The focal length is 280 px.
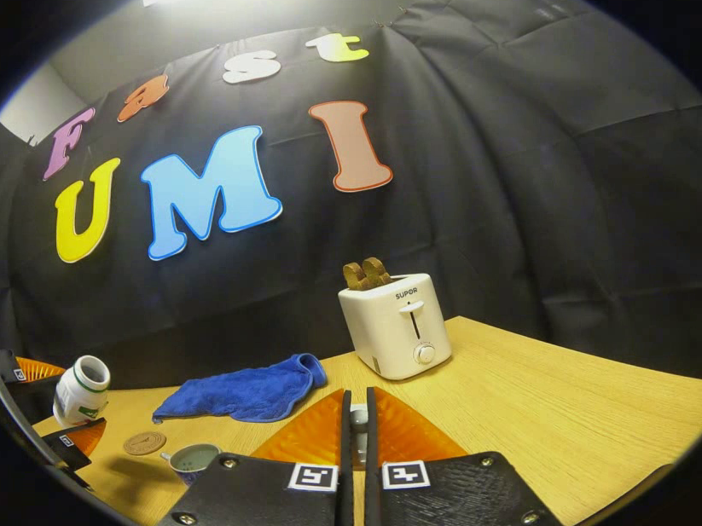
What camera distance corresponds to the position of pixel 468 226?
606mm

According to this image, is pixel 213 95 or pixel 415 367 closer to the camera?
pixel 415 367

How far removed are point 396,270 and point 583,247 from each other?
434mm

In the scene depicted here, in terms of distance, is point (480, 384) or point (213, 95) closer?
point (480, 384)

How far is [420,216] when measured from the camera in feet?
2.228

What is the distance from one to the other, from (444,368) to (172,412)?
48.1cm

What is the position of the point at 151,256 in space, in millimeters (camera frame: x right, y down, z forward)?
(-505, -26, 556)

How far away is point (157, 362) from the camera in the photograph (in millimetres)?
543

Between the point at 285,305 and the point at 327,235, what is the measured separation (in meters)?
0.209

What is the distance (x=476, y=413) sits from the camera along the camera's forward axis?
21.8cm

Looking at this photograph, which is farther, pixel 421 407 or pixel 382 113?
pixel 382 113

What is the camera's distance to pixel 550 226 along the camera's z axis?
0.422 m

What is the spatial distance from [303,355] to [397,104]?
32.58 inches

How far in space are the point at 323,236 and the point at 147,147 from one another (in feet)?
2.112

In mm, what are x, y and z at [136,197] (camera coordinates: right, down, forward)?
(-590, -215, 562)

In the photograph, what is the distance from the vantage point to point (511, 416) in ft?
0.617

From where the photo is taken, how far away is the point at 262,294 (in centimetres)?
59.6

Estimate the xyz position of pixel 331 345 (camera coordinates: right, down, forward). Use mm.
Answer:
(-46, 221, 611)

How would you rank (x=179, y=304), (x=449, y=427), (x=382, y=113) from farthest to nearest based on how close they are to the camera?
(x=382, y=113) > (x=179, y=304) > (x=449, y=427)

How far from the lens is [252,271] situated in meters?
0.596

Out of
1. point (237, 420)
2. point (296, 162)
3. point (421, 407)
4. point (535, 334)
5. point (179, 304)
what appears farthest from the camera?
point (296, 162)

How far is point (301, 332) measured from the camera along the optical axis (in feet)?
1.982

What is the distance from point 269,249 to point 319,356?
31.0cm
